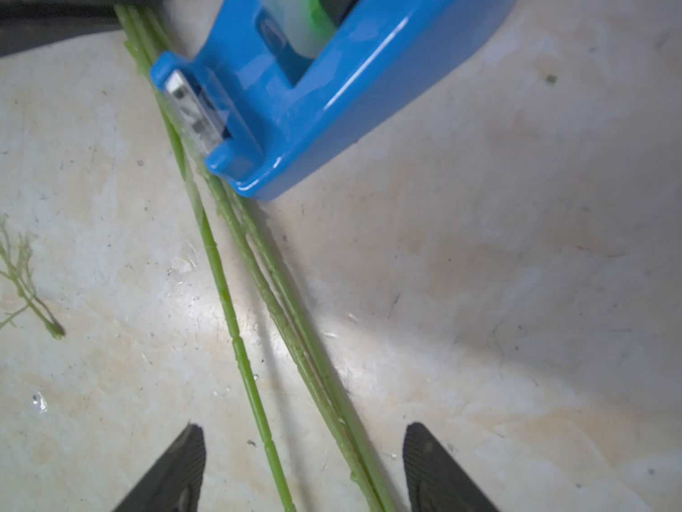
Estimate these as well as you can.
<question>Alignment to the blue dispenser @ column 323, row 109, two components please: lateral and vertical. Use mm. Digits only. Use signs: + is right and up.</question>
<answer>[5, 82]</answer>
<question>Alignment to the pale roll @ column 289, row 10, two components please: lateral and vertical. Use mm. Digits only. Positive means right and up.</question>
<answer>[-5, 104]</answer>
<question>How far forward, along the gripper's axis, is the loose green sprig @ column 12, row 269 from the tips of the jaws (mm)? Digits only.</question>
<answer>98</answer>
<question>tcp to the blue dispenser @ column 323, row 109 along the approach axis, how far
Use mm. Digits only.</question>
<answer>36</answer>
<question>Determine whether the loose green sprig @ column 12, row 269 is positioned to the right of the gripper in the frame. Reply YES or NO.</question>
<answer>NO.</answer>
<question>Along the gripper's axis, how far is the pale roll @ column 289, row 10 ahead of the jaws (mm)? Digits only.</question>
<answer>32</answer>
